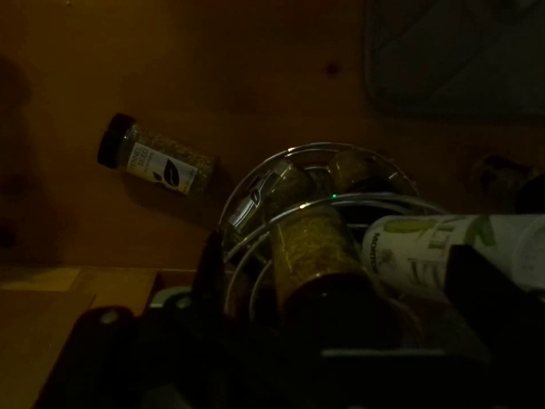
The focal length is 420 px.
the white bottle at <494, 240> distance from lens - 5.8 in
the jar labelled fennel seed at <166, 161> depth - 12.8 in
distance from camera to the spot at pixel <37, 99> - 13.6 in
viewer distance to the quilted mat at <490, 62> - 13.5 in
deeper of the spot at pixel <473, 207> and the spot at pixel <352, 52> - the spot at pixel <473, 207>
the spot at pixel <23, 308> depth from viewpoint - 13.4 in
